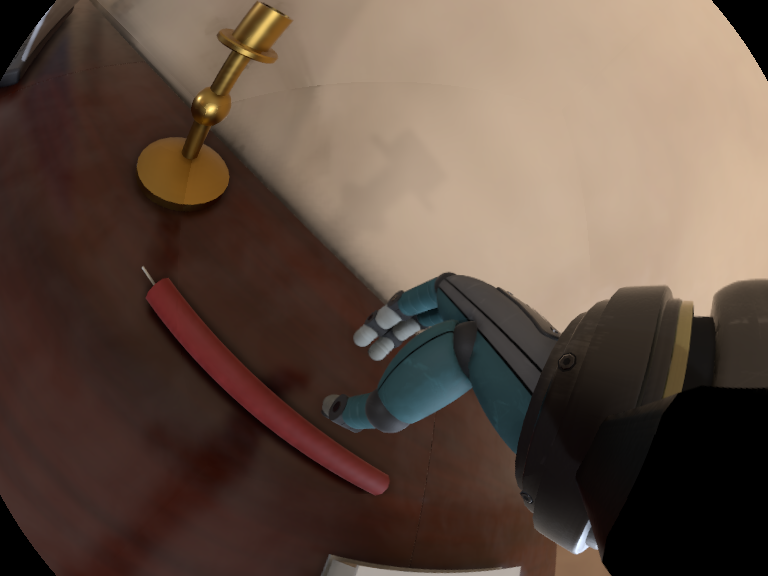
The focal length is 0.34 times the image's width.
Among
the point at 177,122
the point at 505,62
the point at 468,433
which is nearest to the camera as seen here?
the point at 505,62

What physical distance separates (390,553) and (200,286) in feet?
0.81

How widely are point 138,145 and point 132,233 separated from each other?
0.10 m

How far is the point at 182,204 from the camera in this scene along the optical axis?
0.15 meters

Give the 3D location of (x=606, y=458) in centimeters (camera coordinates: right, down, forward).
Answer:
(2.2, 1.7, 1.5)

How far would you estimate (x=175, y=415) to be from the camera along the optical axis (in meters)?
0.10

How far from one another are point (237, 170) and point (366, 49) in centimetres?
16.8

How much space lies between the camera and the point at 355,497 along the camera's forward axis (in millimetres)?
149

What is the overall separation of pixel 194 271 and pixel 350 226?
0.16 m

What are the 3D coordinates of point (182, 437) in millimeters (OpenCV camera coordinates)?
(-108, 80, 95)

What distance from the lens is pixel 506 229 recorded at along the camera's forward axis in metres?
0.23

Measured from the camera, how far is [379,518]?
0.15 metres

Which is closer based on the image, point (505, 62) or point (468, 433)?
point (505, 62)

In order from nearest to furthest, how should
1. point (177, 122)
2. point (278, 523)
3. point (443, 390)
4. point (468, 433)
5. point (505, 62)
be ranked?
1. point (443, 390)
2. point (278, 523)
3. point (505, 62)
4. point (177, 122)
5. point (468, 433)

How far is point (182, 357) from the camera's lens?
4.65 inches

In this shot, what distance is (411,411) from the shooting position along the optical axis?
0.08 m

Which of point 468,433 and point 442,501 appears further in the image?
point 468,433

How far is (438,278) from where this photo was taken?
12.5 cm

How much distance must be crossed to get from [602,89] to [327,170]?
27.6 cm

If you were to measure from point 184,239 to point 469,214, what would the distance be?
0.24 meters

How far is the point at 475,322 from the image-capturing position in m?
0.08

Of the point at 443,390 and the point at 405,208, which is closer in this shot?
the point at 443,390

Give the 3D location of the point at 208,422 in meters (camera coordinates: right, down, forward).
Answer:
(-0.099, 0.076, 0.112)
